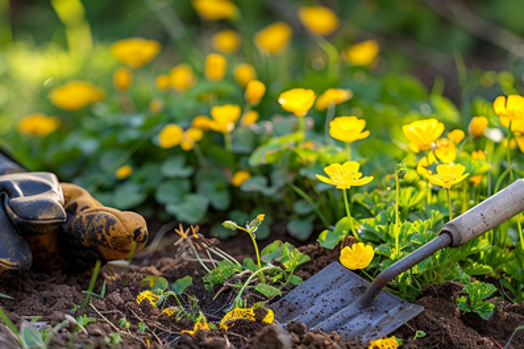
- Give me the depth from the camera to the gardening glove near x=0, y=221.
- About 0.699 metres.
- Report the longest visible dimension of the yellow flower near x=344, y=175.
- About 0.044 metres.
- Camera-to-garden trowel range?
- About 0.689 metres.
